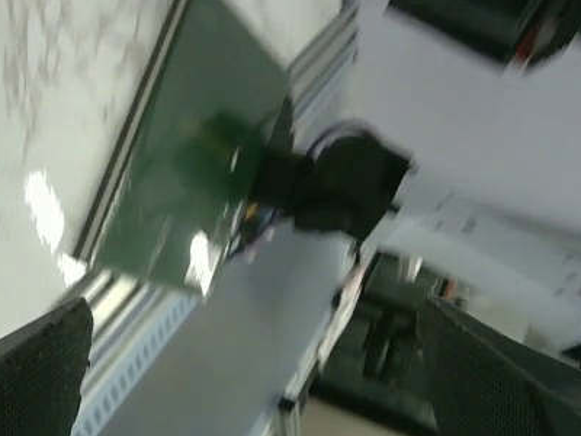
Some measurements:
Compute the depth of the surface at (356, 111) in camera coordinates.
0.830 m.
Which is closer to where the photo was taken from, the surface at (548, 116) or the surface at (567, 380)?
The surface at (567, 380).
Work out how much farther the surface at (176, 90) lies from the camera than the surface at (106, 16) does.
0.055 m.
Quick check: how far is the surface at (548, 116) from the surface at (275, 320)?
0.431 m.
